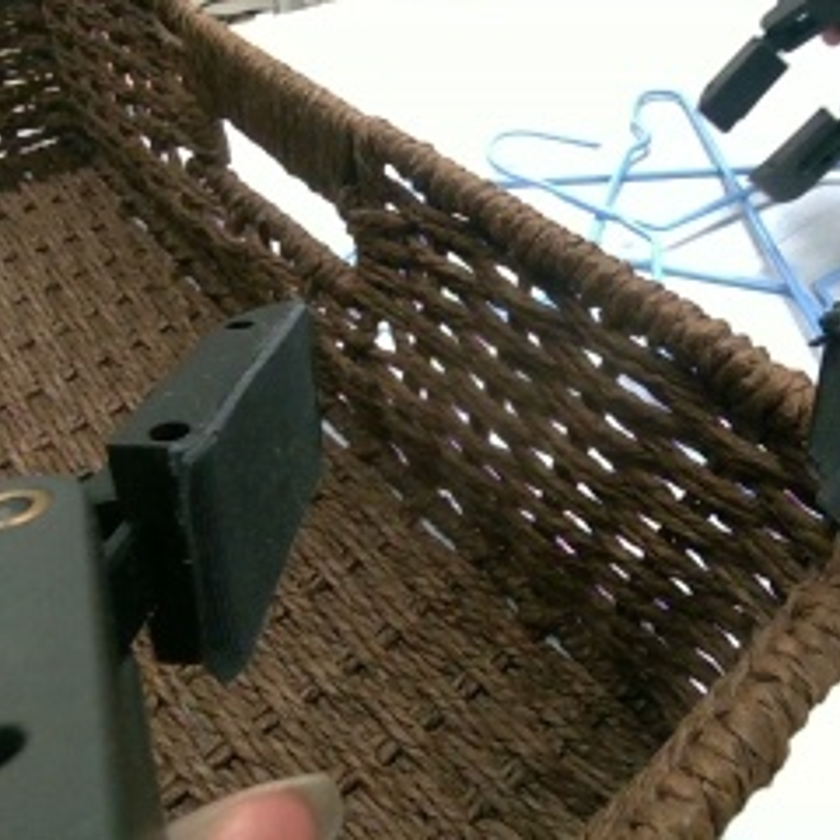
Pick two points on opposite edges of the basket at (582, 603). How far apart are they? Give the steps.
Physical size ≈ 16.7 cm
Edge pixels: (337, 99), (337, 778)
Apparent size = 778 - 99 = 679 px
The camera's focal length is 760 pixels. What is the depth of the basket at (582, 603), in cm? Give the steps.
Depth = focal length × physical size / apparent size = 760 × 16.7 / 679 = 18.7 cm
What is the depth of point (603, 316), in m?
0.148
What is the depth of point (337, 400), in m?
0.250
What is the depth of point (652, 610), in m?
0.176
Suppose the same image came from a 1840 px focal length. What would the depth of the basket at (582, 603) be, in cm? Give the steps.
Depth = focal length × physical size / apparent size = 1840 × 16.7 / 679 = 45.3 cm
